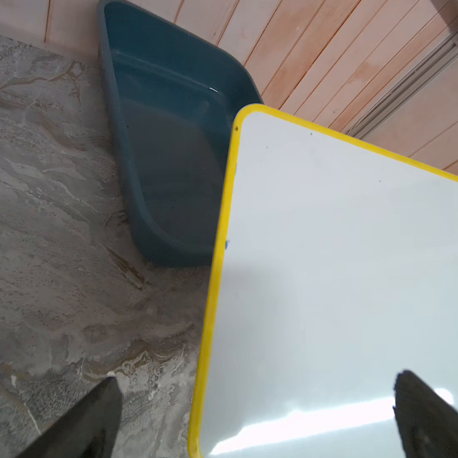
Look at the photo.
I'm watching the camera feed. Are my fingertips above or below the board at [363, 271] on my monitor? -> below
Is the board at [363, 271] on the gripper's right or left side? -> right
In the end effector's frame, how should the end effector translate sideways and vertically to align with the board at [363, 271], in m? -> 0.069 m to the right / 0.022 m down
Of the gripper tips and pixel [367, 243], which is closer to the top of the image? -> pixel [367, 243]
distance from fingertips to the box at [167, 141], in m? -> approx. 0.364 m
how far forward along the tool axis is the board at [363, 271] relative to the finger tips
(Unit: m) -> approx. 0.091 m
